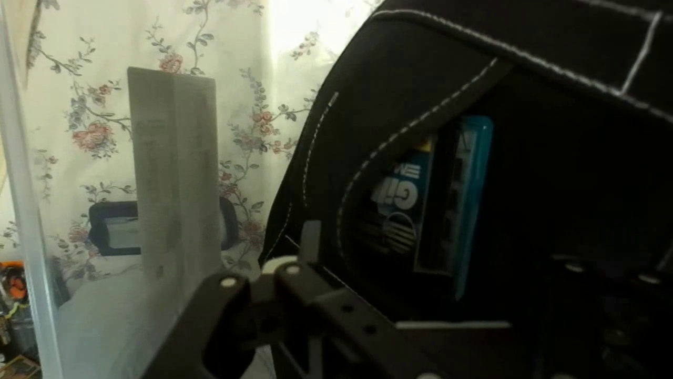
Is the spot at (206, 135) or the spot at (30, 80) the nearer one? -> the spot at (206, 135)
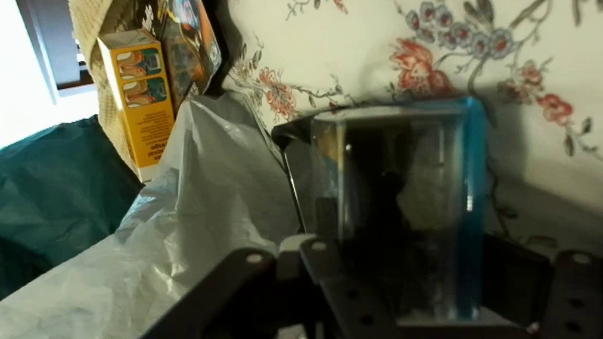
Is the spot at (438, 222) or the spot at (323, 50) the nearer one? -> the spot at (438, 222)
